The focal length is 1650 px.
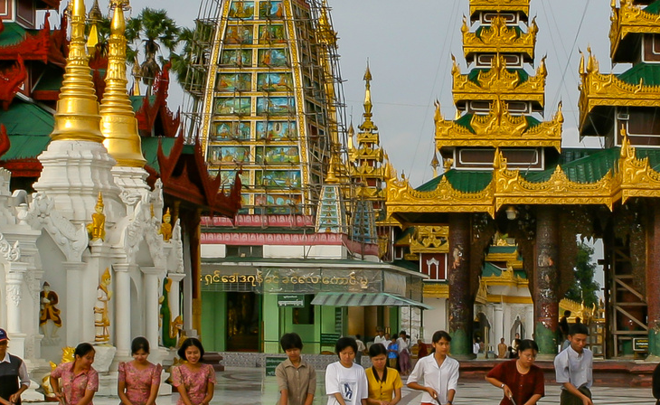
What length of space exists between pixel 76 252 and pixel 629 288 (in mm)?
16043

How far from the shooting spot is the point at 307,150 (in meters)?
64.5

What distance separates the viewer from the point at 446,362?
13243mm

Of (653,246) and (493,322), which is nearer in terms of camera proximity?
(653,246)

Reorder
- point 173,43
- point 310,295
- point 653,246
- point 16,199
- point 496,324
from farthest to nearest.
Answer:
point 496,324 → point 173,43 → point 310,295 → point 653,246 → point 16,199

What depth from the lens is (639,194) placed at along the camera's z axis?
3606 cm

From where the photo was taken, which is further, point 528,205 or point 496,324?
point 496,324

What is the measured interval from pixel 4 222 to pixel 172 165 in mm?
13488

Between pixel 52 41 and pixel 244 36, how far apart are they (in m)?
25.3

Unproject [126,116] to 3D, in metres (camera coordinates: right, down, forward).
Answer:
(-4.37, -1.86, 35.59)

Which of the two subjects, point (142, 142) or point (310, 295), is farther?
point (310, 295)

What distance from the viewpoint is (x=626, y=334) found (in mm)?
40599

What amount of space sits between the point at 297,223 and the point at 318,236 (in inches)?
157

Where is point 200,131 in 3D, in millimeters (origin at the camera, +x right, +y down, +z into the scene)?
(-5083, -2797, 65026)

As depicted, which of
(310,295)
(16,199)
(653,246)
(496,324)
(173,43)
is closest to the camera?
(16,199)

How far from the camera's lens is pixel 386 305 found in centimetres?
4477

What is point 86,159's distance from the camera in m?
31.9

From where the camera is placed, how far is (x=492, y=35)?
4301 centimetres

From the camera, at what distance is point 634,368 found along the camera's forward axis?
3586cm

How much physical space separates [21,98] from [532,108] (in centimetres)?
1285

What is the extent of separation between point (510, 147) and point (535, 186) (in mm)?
3044

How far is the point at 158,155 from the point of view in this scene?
1573 inches

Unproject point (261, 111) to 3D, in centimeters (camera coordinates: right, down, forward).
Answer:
(-268, -358, 6503)
